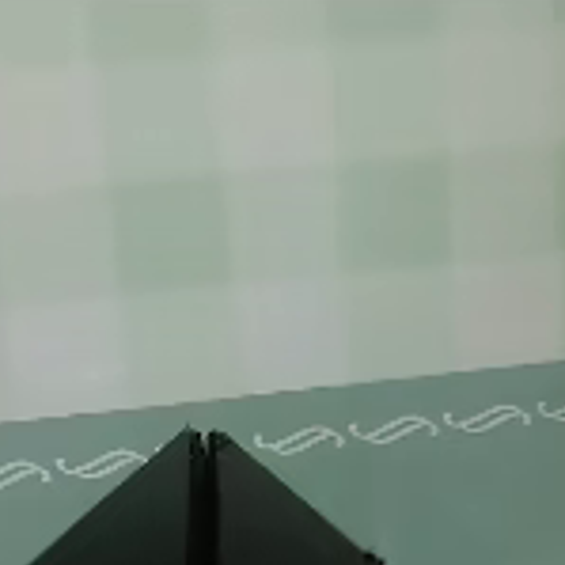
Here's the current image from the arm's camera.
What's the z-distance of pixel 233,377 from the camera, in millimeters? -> 322 mm
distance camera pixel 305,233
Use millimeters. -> 322 mm
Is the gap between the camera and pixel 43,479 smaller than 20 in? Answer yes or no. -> yes
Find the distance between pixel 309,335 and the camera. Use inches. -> 12.8 in
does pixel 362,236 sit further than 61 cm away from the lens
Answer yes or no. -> no
